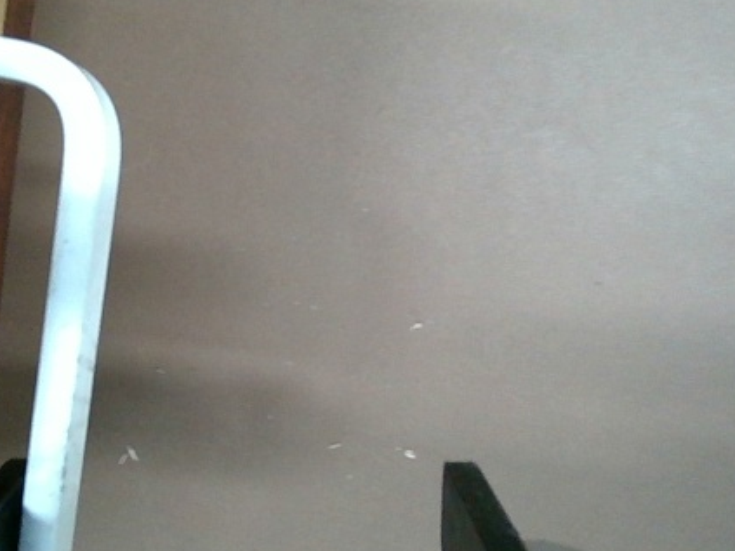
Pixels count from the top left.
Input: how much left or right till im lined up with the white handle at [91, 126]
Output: left: 0.025 m
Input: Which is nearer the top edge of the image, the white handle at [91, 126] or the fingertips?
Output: the white handle at [91, 126]
